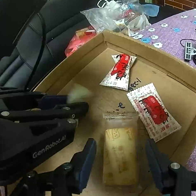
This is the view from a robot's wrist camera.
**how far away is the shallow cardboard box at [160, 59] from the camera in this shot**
roughly 153 millimeters

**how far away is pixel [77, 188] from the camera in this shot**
roughly 61 millimeters

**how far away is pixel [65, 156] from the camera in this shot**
roughly 149 millimeters

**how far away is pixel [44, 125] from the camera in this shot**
roughly 86 millimeters

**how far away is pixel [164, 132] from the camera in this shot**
roughly 118 millimeters

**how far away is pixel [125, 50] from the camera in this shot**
roughly 198 millimeters

